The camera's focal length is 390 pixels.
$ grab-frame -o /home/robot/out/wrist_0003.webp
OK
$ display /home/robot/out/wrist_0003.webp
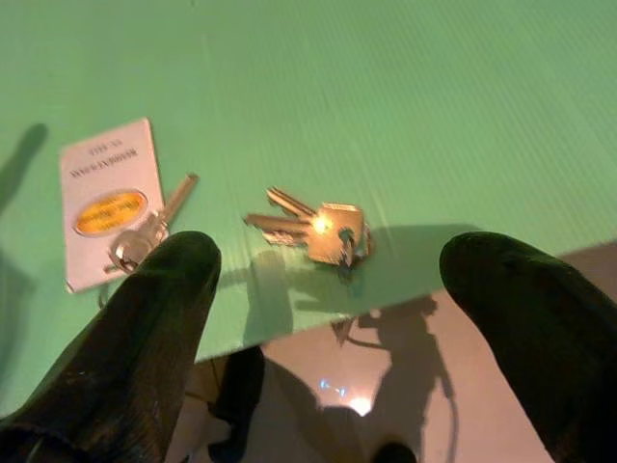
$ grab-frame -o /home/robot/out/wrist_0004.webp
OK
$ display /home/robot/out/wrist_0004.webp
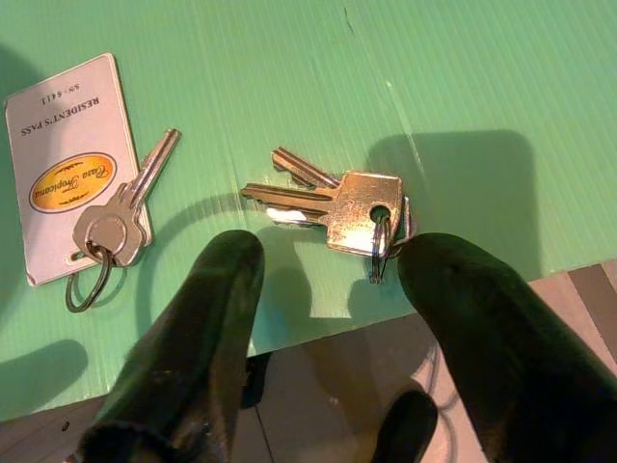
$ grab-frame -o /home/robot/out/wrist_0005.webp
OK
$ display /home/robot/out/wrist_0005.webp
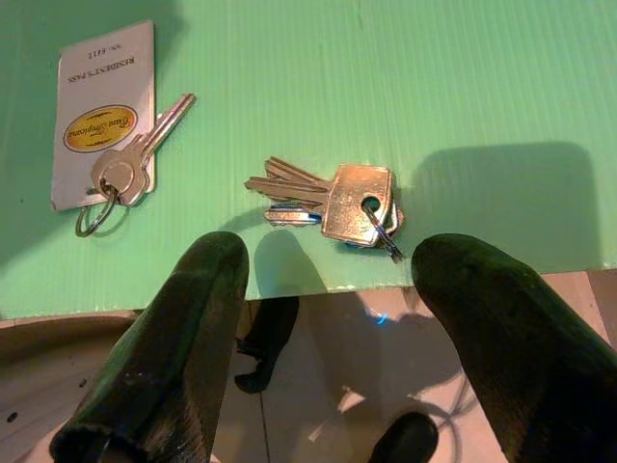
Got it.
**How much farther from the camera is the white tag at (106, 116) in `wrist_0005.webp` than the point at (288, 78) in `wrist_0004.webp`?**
0.022 m

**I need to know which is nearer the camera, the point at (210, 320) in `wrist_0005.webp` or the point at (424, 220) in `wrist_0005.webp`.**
the point at (210, 320) in `wrist_0005.webp`

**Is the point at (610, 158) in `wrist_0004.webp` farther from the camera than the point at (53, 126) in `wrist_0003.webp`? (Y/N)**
N

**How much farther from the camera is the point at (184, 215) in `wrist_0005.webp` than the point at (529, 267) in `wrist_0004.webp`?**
0.029 m

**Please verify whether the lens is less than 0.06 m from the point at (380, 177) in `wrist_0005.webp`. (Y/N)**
N

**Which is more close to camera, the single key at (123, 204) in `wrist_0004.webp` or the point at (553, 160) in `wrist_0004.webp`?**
the point at (553, 160) in `wrist_0004.webp`

